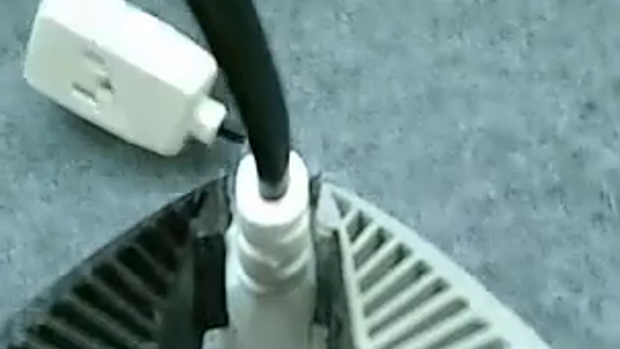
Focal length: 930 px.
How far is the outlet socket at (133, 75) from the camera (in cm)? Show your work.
True span ≈ 5.4 cm
Opposite edges: (34, 21), (208, 117)
Span in pixels = √((208 - 34)² + (117 - 21)²) = 199 px
Distance from the camera = focal length · true span / span in pixels = 930 · 5.4 / 199 = 25.2 cm
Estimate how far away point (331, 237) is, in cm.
11.7
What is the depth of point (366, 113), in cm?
25.6
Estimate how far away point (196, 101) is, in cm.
24.6
